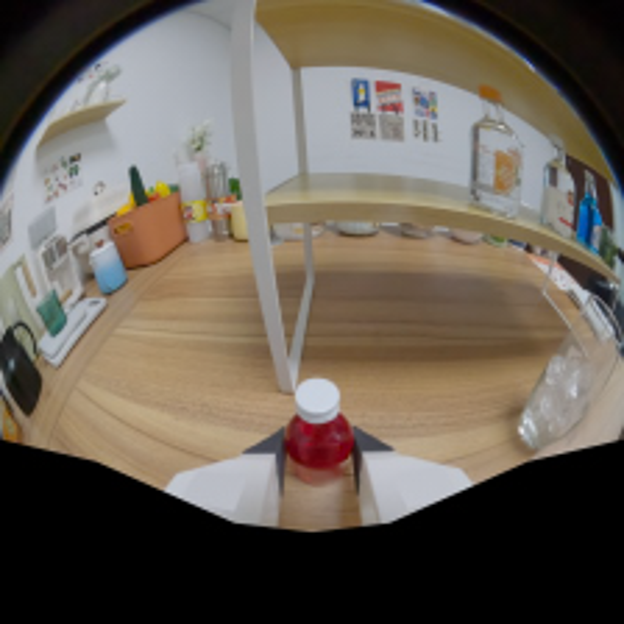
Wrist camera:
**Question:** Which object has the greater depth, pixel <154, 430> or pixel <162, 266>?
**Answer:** pixel <162, 266>

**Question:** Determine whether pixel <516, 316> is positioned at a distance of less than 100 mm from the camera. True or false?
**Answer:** false

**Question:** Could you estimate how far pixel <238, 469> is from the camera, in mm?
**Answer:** 78 mm

